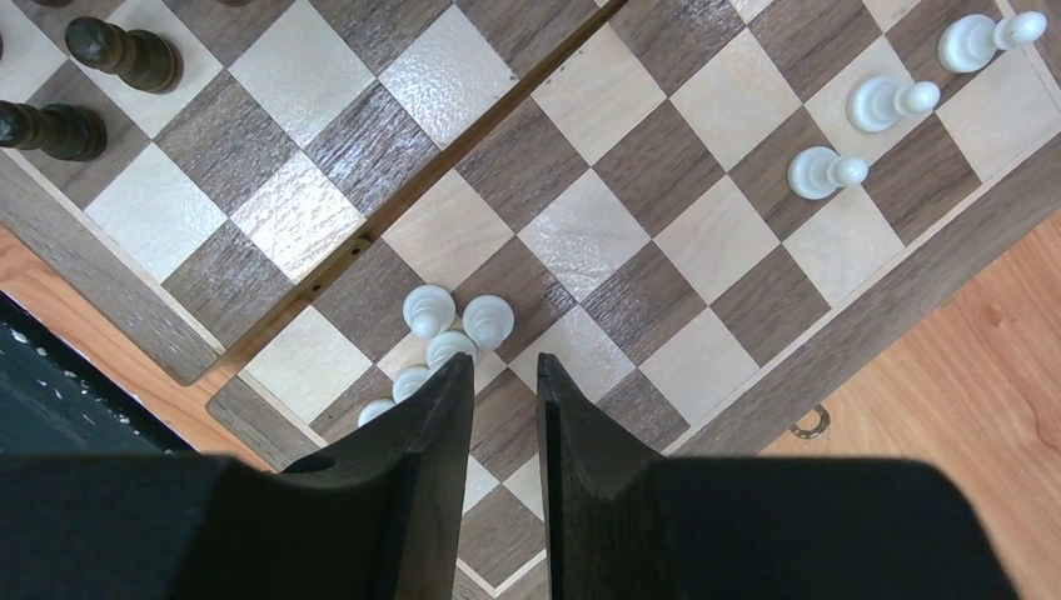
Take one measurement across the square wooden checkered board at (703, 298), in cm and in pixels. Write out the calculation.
Real size ≈ 14.0 cm
Opposite edges: (534, 92), (799, 415)
Size in pixels = √((799 - 534)² + (415 - 92)²) = 418 px
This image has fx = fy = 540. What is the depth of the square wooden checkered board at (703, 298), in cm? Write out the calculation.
Depth = focal length · real size / size in pixels = 540 · 14.0 / 418 = 18.1 cm
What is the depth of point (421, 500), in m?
0.076
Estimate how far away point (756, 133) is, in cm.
16.4
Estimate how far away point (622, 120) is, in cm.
16.0
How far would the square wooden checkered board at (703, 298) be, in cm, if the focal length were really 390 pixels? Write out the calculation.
Depth = focal length · real size / size in pixels = 390 · 14.0 / 418 = 13.1 cm
